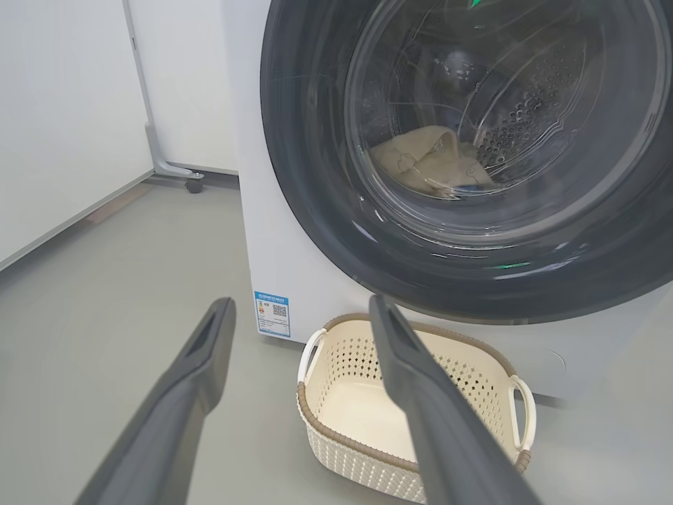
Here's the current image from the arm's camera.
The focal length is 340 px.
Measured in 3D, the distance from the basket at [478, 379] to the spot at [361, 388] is 0.193 meters.
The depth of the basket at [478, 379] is 0.531 meters.
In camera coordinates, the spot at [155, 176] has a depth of 1.110 meters.
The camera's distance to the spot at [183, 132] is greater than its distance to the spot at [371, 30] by 0.696 meters.
